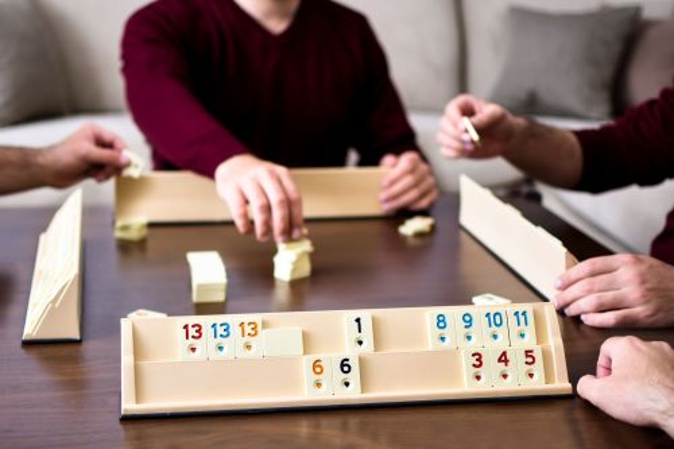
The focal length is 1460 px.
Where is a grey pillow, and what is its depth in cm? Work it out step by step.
Location: (564, 61)
Edges: (491, 96), (635, 27)
Span in the image = √((635 − 491)² + (96 − 27)²) = 160 px
Real span ≈ 45.0 cm
Depth = focal length × real span ÷ span in the image = 1460 × 45.0 ÷ 160 = 410.6 cm
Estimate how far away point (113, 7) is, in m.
4.04
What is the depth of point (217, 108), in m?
2.60
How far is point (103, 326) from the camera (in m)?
1.77
